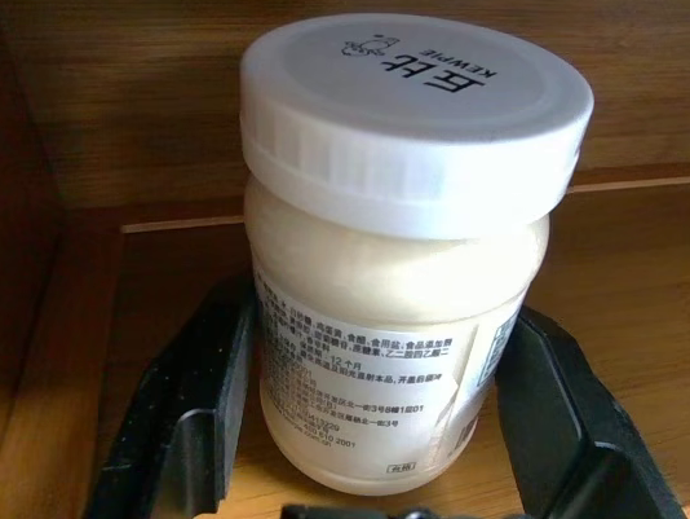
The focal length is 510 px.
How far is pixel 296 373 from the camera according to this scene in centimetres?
8.7

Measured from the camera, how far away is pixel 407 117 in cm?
6.3

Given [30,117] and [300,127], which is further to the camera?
[30,117]

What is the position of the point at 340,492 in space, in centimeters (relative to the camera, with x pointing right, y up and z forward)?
(-0.1, -4.9, 10.6)

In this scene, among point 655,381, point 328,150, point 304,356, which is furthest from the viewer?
point 655,381

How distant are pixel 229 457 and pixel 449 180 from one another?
52mm

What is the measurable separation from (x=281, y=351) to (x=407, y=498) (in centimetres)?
5.0

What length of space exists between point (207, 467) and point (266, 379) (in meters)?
0.03

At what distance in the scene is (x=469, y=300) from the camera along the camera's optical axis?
0.07m

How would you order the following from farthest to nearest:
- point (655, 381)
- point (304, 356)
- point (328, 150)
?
1. point (655, 381)
2. point (304, 356)
3. point (328, 150)

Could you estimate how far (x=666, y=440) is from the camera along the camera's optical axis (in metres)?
0.13

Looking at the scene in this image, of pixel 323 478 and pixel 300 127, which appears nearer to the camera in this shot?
pixel 300 127

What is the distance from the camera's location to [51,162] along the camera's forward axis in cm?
16.8

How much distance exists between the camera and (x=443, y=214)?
0.204ft

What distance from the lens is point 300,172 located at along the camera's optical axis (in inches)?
2.52

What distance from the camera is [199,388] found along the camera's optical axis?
2.76 inches

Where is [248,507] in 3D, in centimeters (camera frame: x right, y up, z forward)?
(-2.0, -5.2, 10.5)

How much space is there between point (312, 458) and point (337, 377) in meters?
0.03

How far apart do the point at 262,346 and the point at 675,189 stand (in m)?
0.23

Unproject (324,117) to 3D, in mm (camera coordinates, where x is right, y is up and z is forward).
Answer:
(-2, 17, 61)

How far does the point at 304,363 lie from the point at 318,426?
1.5 centimetres

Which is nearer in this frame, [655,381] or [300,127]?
[300,127]

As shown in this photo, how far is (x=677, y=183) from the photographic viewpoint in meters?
0.24
